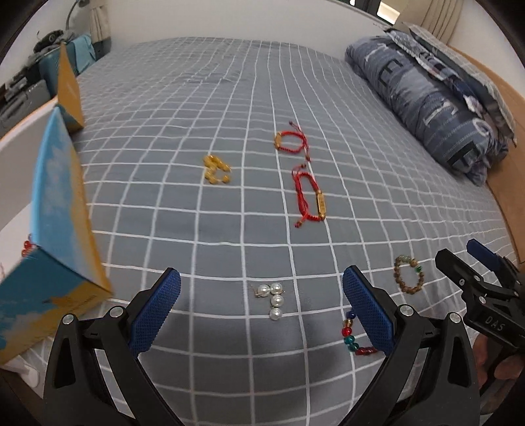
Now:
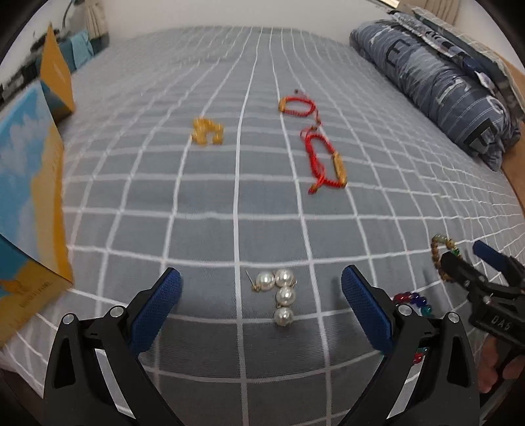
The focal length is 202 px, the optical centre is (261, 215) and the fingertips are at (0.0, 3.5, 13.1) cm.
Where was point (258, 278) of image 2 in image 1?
[259, 288]
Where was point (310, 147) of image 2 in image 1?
[298, 185]
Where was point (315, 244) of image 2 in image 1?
[298, 264]
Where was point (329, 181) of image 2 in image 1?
[312, 216]
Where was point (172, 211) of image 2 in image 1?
[194, 239]
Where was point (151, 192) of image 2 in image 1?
[176, 223]
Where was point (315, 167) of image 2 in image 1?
[301, 204]
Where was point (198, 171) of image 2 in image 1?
[212, 208]
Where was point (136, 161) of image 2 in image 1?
[159, 194]
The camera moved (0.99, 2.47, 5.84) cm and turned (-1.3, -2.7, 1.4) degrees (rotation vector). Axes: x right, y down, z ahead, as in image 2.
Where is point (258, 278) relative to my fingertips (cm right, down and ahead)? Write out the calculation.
Same point in image 1: (259, 288)
Lens distortion: small
Without the rotation = (259, 288) rotated by (1.3, 2.7, -1.4) degrees = (270, 283)
Disparity in x = 270 - 258 = 12 px
Pixels from centre = 270 - 261 = 9 px
Depth = (focal length * move right - pixels from centre * move ahead) / disparity = (202 * 0.99 - 9 * 5.84) / 12 = (199.98 - 52.56) / 12 = 147.42 / 12 = 12.3 cm
Right of the camera ≈ -0.1 cm
Down from the camera ≈ 4.0 cm
Offset = (right, down, depth) - fingertips = (-0.1, 4.0, 12.3) - (0.0, 3.5, 13.1) = (-0.1, 0.5, -0.8) cm
Would closing now pinch that exact spot? yes
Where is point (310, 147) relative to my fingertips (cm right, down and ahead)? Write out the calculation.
Same point in image 1: (298, 185)
Lens distortion: too large to triangulate
Estimated depth ≈ 19.4 cm
Right of the camera ≈ 5.0 cm
Down from the camera ≈ -6.9 cm
Offset = (right, down, depth) - fingertips = (5.0, -6.9, 19.4) - (0.0, 3.5, 13.1) = (5.0, -10.4, 6.3) cm
Would closing now pinch that exact spot? no
